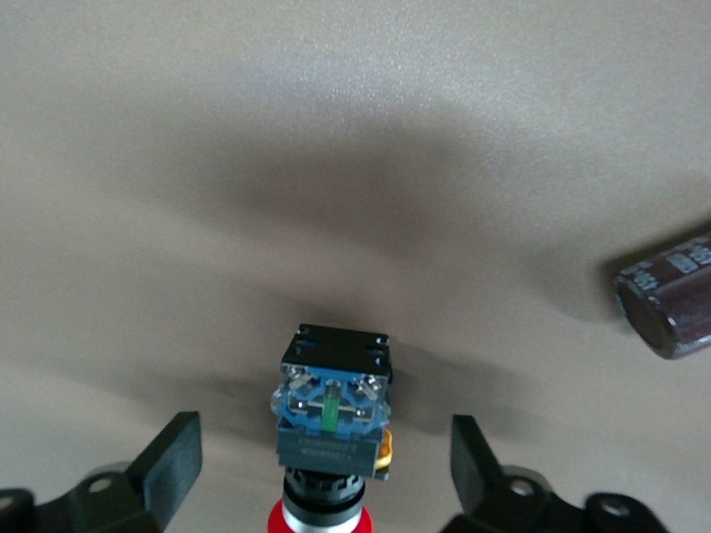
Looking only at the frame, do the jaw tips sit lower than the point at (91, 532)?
No.
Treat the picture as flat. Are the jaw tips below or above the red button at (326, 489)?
Above.
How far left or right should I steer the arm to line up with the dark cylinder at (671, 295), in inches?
3.9 in right.
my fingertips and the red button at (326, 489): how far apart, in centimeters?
2.6 cm.
